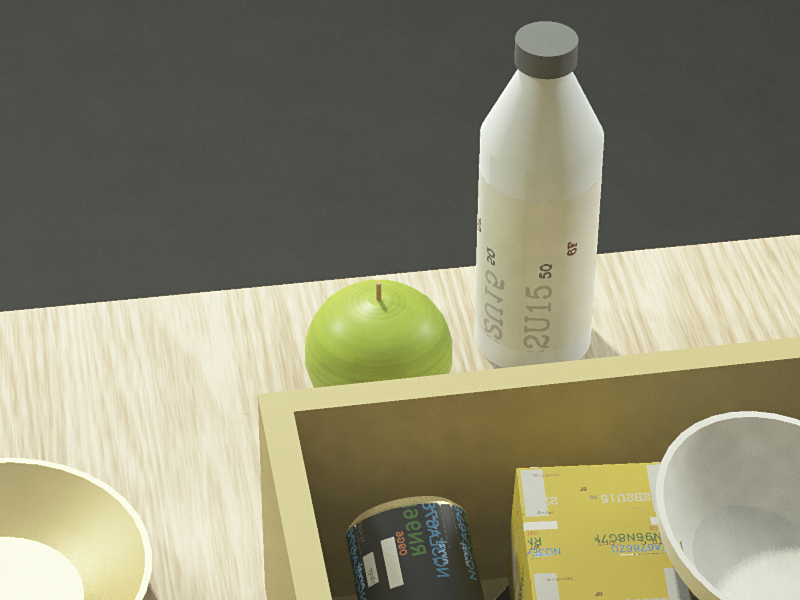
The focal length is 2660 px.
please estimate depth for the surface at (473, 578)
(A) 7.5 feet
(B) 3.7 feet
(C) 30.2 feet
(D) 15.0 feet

B

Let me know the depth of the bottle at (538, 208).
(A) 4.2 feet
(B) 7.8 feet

A

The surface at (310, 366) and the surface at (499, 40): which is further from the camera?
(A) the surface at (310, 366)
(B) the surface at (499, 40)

B

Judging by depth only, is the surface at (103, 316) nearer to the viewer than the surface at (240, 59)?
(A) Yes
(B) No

A

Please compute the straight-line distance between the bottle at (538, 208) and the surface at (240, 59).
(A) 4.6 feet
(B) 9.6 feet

A

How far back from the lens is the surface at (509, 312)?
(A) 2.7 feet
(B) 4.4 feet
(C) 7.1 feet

B

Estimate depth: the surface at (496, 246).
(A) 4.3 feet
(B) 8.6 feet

A

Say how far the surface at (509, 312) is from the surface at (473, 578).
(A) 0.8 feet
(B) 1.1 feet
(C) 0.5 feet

A

